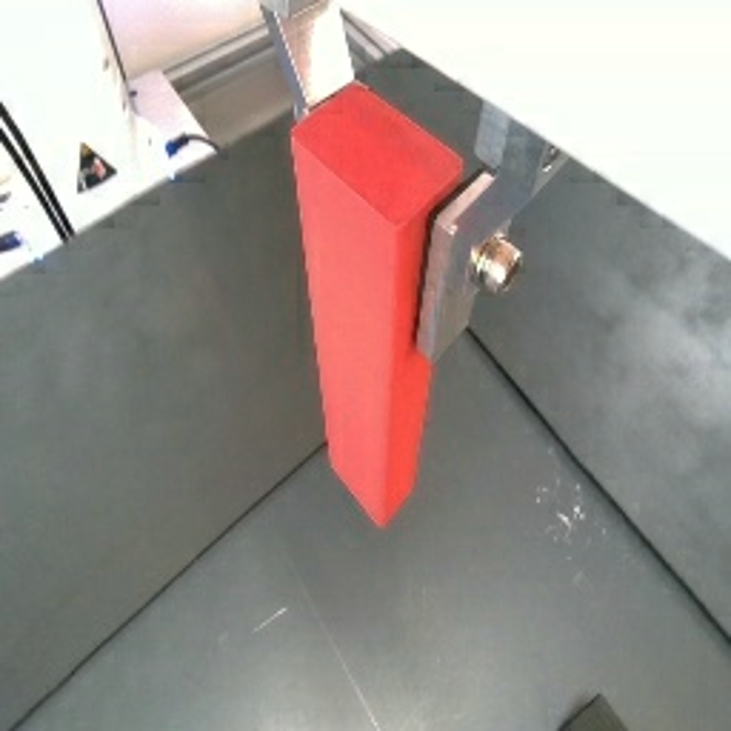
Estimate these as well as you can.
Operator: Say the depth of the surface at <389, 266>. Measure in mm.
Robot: 118 mm
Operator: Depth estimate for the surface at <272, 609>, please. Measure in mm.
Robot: 361 mm
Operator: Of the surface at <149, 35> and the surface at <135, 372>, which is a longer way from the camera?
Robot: the surface at <149, 35>
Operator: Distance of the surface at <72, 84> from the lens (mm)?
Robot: 364 mm
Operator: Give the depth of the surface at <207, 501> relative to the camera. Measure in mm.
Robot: 369 mm
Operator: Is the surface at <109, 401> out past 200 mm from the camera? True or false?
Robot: true
